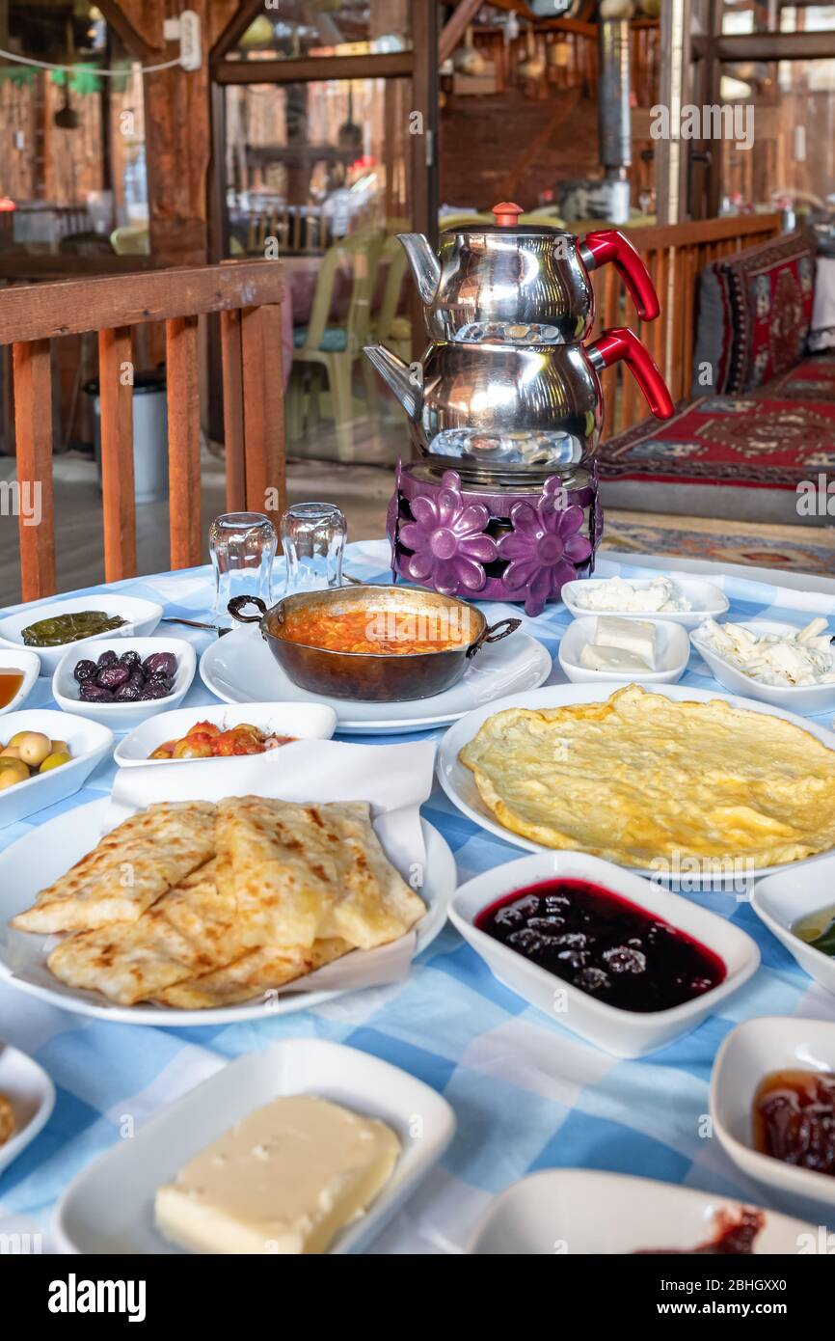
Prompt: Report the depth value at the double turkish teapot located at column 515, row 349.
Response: 1.69 meters.

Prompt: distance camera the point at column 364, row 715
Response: 1.46 meters.

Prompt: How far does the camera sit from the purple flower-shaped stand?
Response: 1.69 meters.

